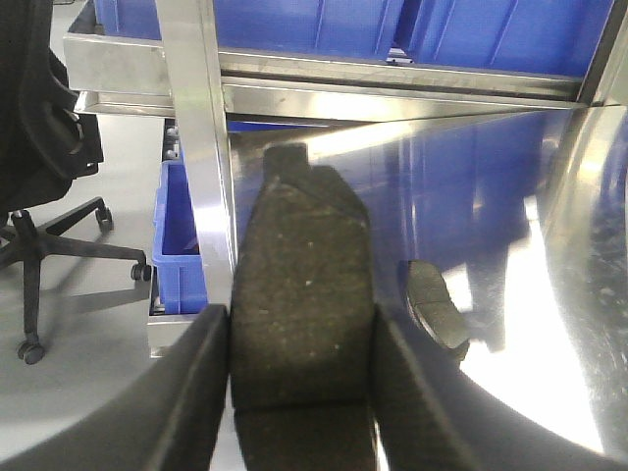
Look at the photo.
Can you measure the point at (x=430, y=233) to the steel post at pixel (x=201, y=147)?
Around 33.4 cm.
How much more distant from the viewpoint is the point at (x=23, y=355) than the point at (x=483, y=251)?
Something like 74.4 cm.
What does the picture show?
A dark gripper reaches over a shiny metal table with a small dark object on it, with blue bins on a shelf behind and a wheeled chair to the left.
Calculate the distance from the point at (x=493, y=455) to the point at (x=83, y=147).
I get 125.3 cm.
depth from camera for the point at (x=110, y=365)
Depth: 123.6 cm.
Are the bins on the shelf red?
No, the bins on the shelf are blue.
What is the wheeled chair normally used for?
Sitting on
